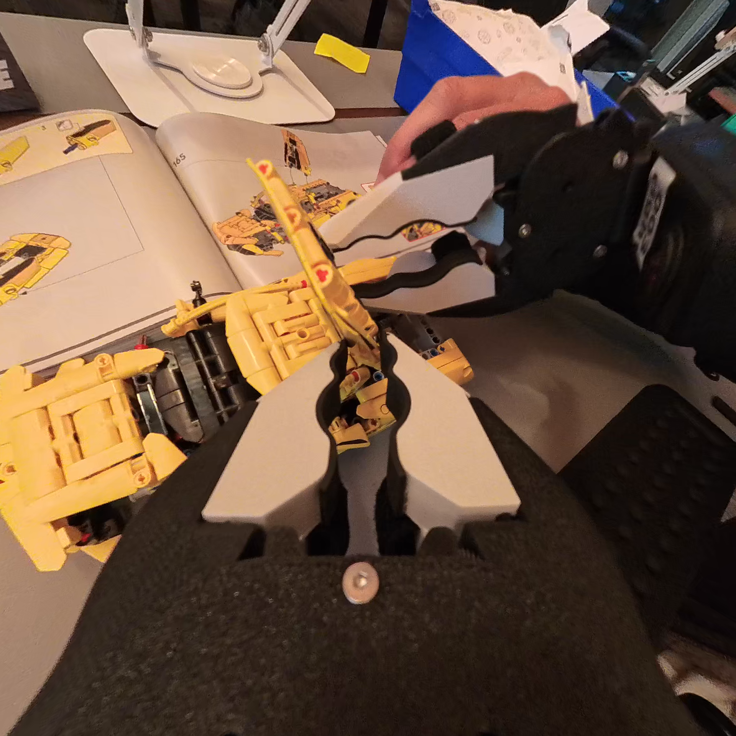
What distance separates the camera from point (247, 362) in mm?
151

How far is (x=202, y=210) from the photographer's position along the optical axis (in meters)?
0.248

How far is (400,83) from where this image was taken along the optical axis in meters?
0.437

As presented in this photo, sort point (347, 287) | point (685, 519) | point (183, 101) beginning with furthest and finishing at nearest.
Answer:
1. point (183, 101)
2. point (685, 519)
3. point (347, 287)

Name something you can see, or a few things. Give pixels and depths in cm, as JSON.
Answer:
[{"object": "hinged yellow frame panel", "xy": [296, 223], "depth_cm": 9.3}, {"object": "separate yellow lego assembly", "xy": [75, 434], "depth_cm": 14.4}, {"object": "blue bin", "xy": [438, 68], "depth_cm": 38.5}, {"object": "yellow note", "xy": [342, 51], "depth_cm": 47.4}, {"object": "open instruction book", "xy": [99, 223], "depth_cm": 21.0}]

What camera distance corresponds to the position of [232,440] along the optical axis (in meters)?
0.080

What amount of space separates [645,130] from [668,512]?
0.861ft

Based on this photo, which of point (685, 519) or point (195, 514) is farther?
point (685, 519)

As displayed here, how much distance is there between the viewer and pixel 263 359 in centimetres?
15.3

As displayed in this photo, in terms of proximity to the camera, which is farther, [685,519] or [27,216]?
[685,519]

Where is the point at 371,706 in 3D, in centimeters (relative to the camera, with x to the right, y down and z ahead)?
(0.0, 4.2, 3.8)

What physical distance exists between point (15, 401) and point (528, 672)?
0.697ft

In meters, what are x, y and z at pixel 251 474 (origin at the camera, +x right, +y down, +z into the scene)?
(-0.027, 0.025, 0.072)

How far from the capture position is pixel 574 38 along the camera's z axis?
413 millimetres

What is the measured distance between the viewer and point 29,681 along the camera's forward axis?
13.1 centimetres

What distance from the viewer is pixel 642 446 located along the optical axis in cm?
26.9

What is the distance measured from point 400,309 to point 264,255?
132 millimetres

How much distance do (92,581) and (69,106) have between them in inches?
14.98
